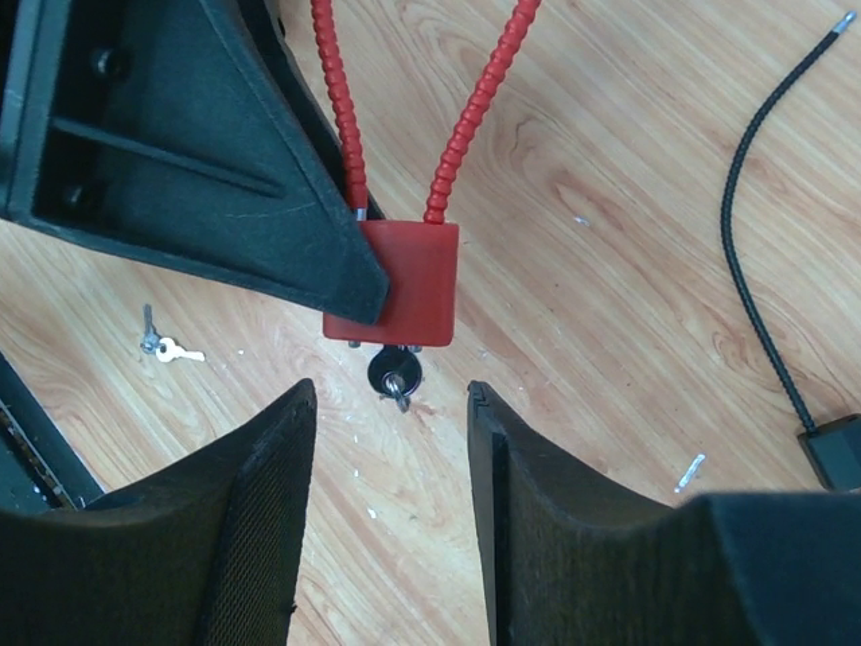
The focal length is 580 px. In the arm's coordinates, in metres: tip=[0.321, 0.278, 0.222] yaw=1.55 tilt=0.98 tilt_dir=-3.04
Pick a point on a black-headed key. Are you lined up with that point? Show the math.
Black-headed key: pixel (394, 370)
Going straight down, the gripper lands at: (401, 394)
Error right in the picture ≈ -0.001 m
Error up in the picture ≈ 0.006 m
Picture right, in the arm's axes = (cos(yaw), sin(yaw)) = (cos(1.55), sin(1.55)) = (0.021, 1.000)
Picture up, in the arm's axes = (-sin(yaw), cos(yaw)) = (-1.000, 0.021)
Move = error right × picture right + error up × picture up = -0.001 × (0.021, 1.000) + 0.006 × (-1.000, 0.021) = (-0.006, -0.001) m
Goal = tip + move = (0.321, 0.278) + (-0.006, -0.001) = (0.315, 0.277) m
Length of the move = √((-0.006)² + (-0.001)²) = 0.006 m
Lined up (within 0.02 m)? 0.006 < 0.02, so yes
